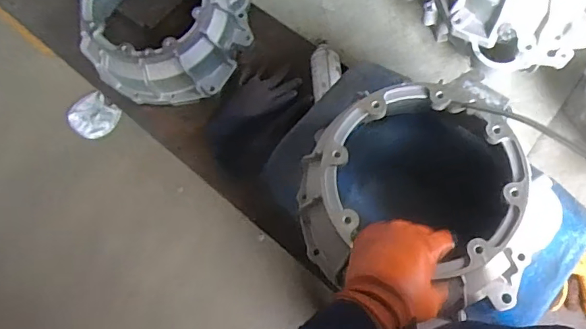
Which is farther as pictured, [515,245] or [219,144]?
[219,144]

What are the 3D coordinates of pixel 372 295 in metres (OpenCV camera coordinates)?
(0.078, 0.126, 0.451)

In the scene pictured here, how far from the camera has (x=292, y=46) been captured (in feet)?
3.252

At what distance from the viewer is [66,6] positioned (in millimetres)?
1143

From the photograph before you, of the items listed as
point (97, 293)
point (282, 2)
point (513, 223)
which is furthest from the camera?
point (97, 293)

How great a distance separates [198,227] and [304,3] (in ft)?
2.176

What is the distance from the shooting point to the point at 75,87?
167.0 centimetres

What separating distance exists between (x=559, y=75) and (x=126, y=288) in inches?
44.65

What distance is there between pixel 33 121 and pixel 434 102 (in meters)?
1.386

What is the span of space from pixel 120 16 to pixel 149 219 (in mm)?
520

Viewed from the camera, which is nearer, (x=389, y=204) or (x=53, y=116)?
(x=389, y=204)

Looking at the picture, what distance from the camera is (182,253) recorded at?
4.355 feet

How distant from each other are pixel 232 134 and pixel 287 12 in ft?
1.086

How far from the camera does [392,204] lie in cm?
69.3

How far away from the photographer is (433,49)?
99.9 cm

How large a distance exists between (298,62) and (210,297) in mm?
742

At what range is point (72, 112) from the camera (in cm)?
150.6

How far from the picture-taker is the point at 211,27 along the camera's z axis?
0.951m

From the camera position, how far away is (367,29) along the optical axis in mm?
1030

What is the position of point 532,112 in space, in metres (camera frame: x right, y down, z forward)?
(0.499, -0.110, 0.940)

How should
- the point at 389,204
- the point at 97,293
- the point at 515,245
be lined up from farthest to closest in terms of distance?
the point at 97,293
the point at 389,204
the point at 515,245

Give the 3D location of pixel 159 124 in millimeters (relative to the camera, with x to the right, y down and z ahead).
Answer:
(-266, -82, 1021)

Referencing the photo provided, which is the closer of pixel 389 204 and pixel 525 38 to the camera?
pixel 389 204
